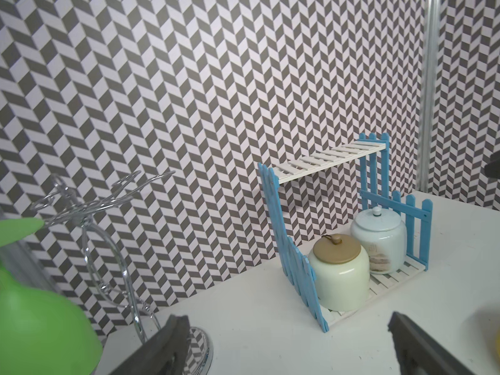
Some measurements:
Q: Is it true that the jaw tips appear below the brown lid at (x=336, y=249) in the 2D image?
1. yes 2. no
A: 1. yes
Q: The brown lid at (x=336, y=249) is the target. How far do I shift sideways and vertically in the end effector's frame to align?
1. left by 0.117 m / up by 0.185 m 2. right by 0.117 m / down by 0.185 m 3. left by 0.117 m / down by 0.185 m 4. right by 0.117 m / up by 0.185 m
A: 2. right by 0.117 m / down by 0.185 m
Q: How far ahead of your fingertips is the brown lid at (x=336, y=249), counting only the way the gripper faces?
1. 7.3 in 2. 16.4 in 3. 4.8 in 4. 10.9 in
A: 4. 10.9 in
